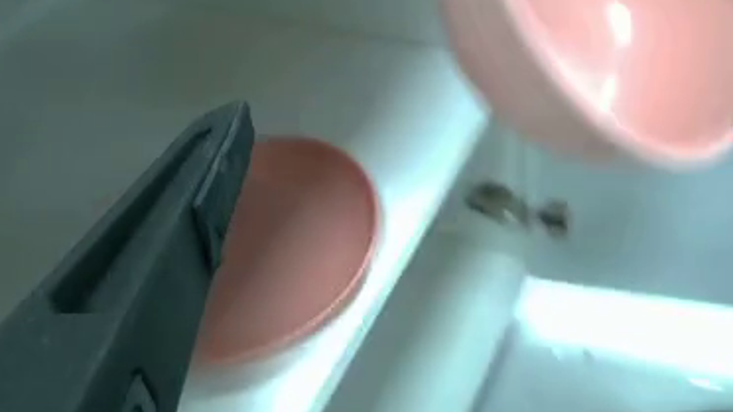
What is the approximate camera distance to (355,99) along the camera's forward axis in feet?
1.680

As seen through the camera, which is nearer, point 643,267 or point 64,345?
point 64,345

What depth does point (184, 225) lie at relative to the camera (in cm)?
10.5

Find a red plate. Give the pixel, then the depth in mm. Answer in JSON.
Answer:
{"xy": [290, 239], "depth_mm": 413}

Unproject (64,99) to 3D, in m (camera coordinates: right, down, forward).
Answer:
(-0.255, -0.092, 0.580)

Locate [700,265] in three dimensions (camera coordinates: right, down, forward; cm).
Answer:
(32.9, 6.0, 59.6)

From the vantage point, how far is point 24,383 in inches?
3.11

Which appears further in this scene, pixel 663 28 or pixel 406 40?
pixel 406 40

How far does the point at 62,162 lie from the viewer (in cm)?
52.4

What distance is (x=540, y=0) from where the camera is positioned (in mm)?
295

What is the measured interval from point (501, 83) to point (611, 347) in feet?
2.008

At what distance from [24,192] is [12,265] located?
7.0 cm

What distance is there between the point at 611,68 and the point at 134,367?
0.270 meters

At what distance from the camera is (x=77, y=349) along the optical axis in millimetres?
82

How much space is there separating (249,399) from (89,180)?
0.234m

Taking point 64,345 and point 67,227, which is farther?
point 67,227

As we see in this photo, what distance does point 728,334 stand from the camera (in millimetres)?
732

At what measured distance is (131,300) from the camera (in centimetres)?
8.9
